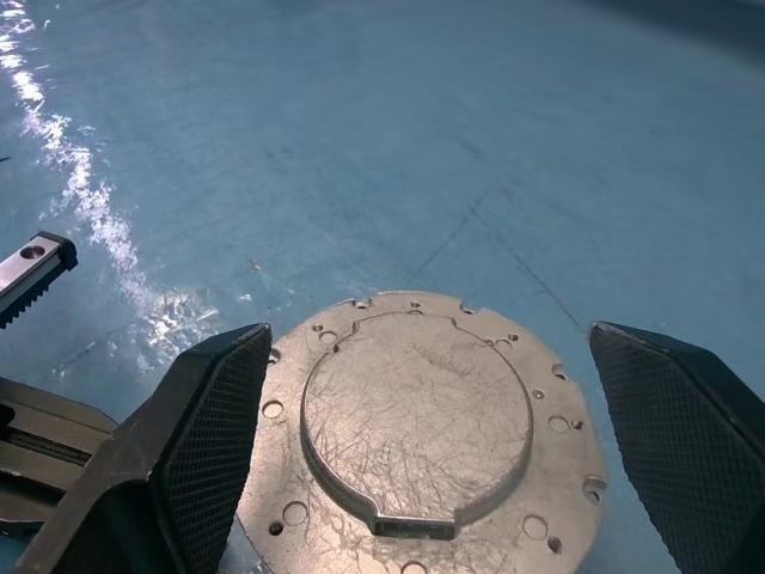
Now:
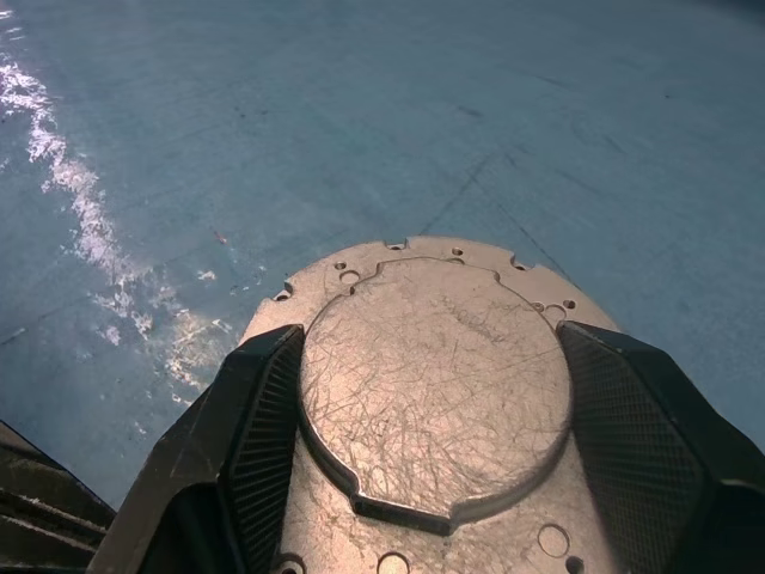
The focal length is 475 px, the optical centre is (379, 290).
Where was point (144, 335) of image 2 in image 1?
hidden
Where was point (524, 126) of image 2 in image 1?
[519, 162]
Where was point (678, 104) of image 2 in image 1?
[660, 140]
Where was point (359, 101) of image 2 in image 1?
[372, 139]
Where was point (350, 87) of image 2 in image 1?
[364, 127]
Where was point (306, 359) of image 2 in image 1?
moved
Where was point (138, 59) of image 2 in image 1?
[174, 101]
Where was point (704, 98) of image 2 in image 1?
[684, 134]
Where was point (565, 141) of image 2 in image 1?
[557, 176]
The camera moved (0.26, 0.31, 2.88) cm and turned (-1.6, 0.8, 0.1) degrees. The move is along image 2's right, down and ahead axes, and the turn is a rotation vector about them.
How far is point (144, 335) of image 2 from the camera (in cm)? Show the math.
In image 1: hidden, so can't triangulate
Depth ≈ 15.2 cm
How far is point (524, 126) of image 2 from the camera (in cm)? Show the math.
In image 1: (519, 162)
Lens distortion: small
Corrected for the turn = (519, 162) rotated by (1.6, -0.8, -0.1) degrees = (513, 148)
Disparity in y = 148 - 126 = 22 px
Pixels from centre = 148 - 290 = -142 px
Depth = (focal length · move down - pixels from centre · move ahead) / disparity = (475 · 0.31 - (-142) · 2.88) / 22 = (147.25 - (-408.96)) / 22 = 556.21 / 22 = 25.3 cm
